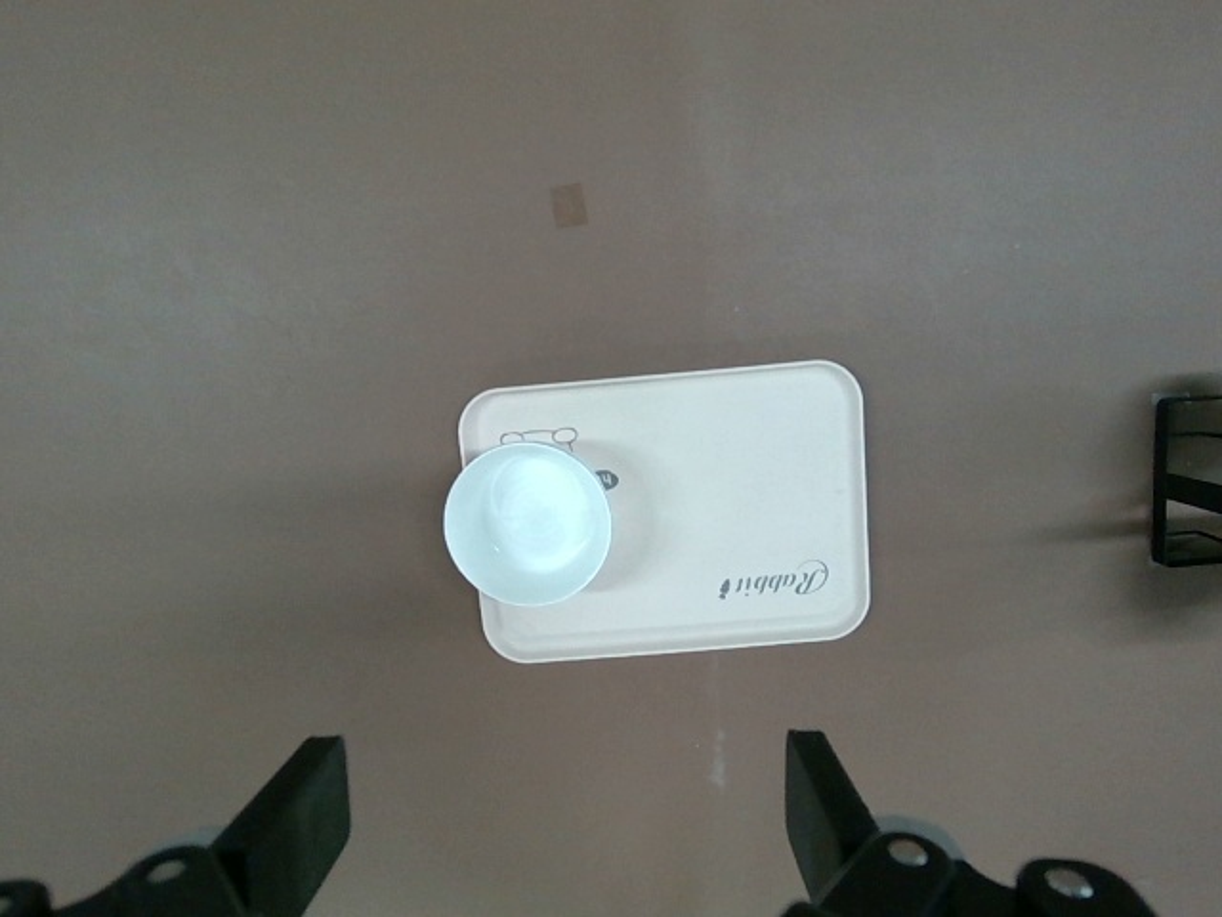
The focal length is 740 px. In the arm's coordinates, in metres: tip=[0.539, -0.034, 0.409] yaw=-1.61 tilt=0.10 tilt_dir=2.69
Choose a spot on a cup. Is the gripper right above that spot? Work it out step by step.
Cup: pixel (527, 511)
Where the gripper would land: (625, 450)
Gap right in the picture ≈ -0.074 m
Gap up in the picture ≈ -0.042 m
Picture right, in the arm's axes = (cos(yaw), sin(yaw)) = (cos(-1.61), sin(-1.61)) = (-0.039, -0.999)
Picture up, in the arm's axes = (-sin(yaw), cos(yaw)) = (0.999, -0.039)
Move = gap right × picture right + gap up × picture up = -0.074 × (-0.039, -0.999) + (-0.042) × (0.999, -0.039) = (-0.039, 0.076) m
Goal = tip + move = (0.539, -0.034) + (-0.039, 0.076) = (0.500, 0.042) m
Distance to move = √((-0.039)² + 0.076²) = 0.085 m
Lined up (within 0.02 m)? 0.085 ≥ 0.02, so no
